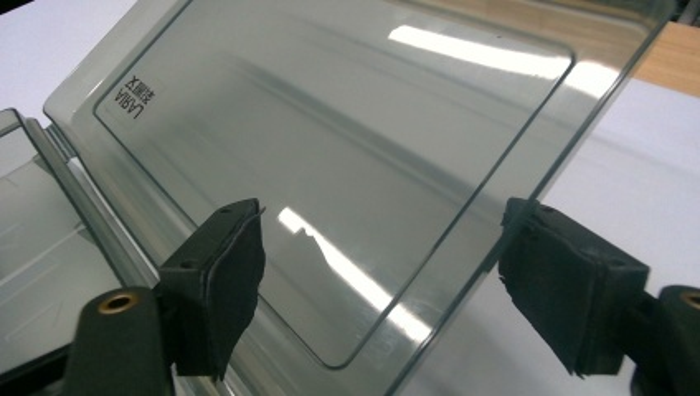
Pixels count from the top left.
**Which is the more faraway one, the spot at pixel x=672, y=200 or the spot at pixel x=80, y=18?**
The spot at pixel x=80, y=18

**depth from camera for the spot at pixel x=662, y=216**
Roughly 131mm

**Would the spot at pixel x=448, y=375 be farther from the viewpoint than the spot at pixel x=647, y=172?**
No

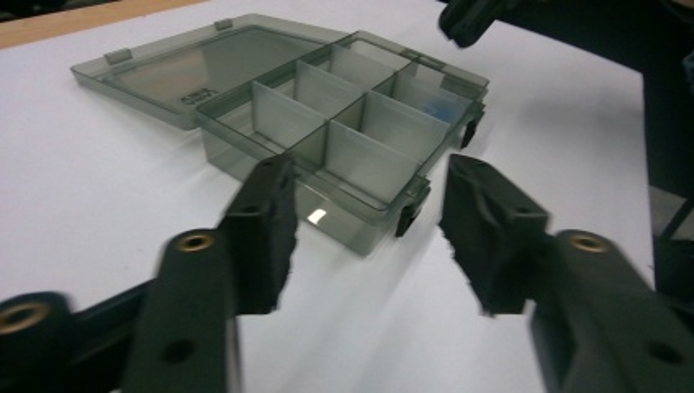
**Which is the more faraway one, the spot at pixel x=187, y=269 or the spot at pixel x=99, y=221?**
The spot at pixel x=99, y=221

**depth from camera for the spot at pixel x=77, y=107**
Roughly 253mm

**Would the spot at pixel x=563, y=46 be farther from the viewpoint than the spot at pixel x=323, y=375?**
Yes

